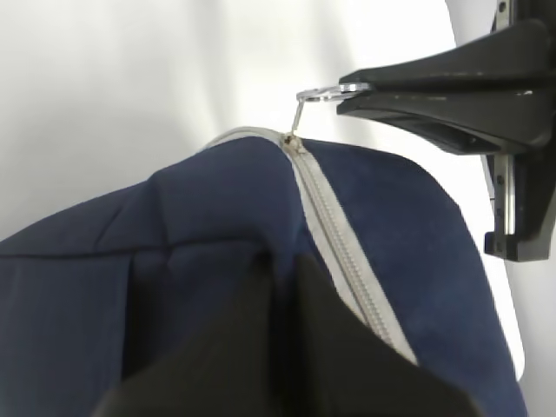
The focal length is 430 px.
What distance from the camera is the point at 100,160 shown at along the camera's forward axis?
280 millimetres

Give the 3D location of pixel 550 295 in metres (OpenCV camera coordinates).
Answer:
(0.434, 0.162, 0.688)

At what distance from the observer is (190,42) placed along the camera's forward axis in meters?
0.340

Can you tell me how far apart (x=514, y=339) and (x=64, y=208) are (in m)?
0.663

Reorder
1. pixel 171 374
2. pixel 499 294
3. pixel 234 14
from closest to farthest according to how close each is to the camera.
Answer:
pixel 171 374 < pixel 234 14 < pixel 499 294

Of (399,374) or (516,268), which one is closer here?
(399,374)

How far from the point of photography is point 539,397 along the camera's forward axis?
28.53 inches

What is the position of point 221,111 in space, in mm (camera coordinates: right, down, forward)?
(-46, -67, 348)

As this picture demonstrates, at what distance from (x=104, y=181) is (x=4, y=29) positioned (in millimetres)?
106

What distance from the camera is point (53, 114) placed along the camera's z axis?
0.266m

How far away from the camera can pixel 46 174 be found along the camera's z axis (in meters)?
0.258

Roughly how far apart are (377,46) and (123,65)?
12.63 inches

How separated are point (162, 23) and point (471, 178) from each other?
1.574 feet

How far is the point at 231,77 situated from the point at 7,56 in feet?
0.530

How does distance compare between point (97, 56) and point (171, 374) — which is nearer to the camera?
point (171, 374)

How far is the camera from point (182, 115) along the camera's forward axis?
1.065 ft

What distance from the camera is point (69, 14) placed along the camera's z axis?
283mm

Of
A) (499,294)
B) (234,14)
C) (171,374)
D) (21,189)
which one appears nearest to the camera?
(171,374)

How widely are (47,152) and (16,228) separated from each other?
0.049 metres

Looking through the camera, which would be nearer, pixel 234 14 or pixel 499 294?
pixel 234 14

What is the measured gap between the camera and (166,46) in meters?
0.325

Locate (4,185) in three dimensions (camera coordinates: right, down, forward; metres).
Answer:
(-0.154, -0.005, 0.243)

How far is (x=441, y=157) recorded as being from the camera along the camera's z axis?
57.2cm
